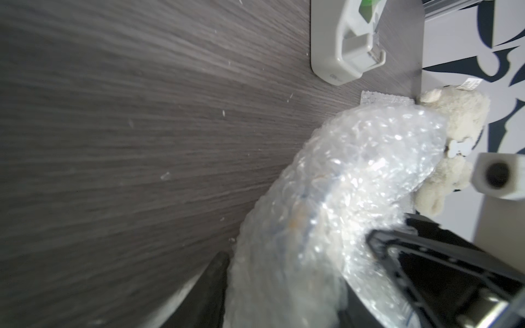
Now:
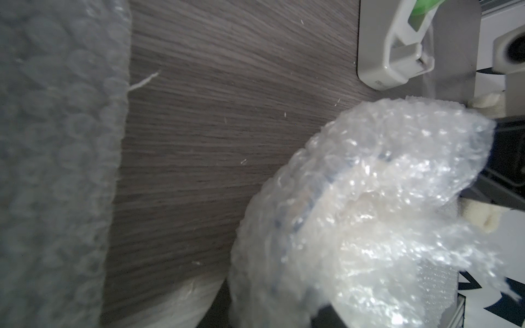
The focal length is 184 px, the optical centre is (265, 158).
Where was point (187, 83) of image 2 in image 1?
[56, 70]
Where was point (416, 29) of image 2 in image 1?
[367, 20]
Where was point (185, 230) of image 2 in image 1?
[74, 280]
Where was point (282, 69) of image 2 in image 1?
[216, 57]
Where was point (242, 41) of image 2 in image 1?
[153, 16]
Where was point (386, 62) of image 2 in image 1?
[339, 55]
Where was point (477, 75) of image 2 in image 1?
[422, 72]
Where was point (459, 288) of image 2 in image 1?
hidden
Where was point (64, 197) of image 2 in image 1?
out of view
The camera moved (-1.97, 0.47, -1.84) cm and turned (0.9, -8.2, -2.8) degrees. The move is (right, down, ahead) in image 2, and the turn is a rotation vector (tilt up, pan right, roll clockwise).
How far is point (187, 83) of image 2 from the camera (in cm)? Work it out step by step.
Match in image 1: (56, 70)
Lens distortion: small
With the camera's turn undone = (56, 70) rotated by (-0.9, 8.2, 2.8) degrees = (113, 77)
Disparity in x = 113 − 187 = -74 px
Pixels from centre = 113 − 265 = -152 px
Depth = (focal length × move right − pixels from centre × move ahead) / disparity = (184 × (-1.97) − (-152) × (-1.84)) / (-74) = (-362.48 − 279.68) / (-74) = -642.16 / (-74) = 8.7 cm
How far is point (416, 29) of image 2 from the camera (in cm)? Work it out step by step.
Match in image 1: (367, 20)
Lens distortion: small, but non-square pixels can throw off triangulation
Depth by eye ≈ 15.7 cm
